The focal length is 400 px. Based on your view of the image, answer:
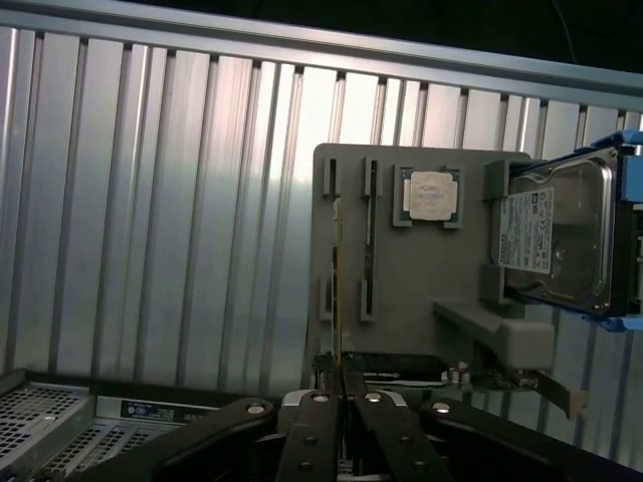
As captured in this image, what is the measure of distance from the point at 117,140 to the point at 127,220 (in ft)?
0.247

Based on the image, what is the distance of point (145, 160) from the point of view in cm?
36.6

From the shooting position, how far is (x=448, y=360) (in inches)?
14.63

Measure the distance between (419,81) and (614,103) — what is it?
196 millimetres

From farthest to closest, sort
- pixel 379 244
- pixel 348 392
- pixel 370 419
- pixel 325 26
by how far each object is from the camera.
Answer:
1. pixel 325 26
2. pixel 379 244
3. pixel 348 392
4. pixel 370 419

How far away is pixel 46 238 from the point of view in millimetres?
362

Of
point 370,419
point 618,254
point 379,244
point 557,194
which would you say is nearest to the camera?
point 370,419

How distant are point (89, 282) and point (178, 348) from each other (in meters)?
0.102

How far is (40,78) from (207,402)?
335 mm

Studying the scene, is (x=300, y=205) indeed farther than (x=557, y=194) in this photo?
Yes

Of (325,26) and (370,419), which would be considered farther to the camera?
(325,26)

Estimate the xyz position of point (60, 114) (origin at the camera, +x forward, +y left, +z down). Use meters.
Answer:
(0.363, 0.240, -0.122)

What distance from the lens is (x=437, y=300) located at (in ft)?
1.207

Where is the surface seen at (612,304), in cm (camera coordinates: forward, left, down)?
(22.8, -17.0, 3.4)

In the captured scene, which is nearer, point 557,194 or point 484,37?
point 557,194

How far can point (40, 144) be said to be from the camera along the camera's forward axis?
0.362m

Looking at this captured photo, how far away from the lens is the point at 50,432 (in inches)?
11.33

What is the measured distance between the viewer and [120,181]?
1.198ft

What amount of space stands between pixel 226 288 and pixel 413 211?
0.186m

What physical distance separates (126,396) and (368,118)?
33.9 centimetres

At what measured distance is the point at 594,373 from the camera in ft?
1.292

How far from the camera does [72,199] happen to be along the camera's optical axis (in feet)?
1.191

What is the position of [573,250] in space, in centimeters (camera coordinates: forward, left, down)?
(25.4, -16.4, 0.3)
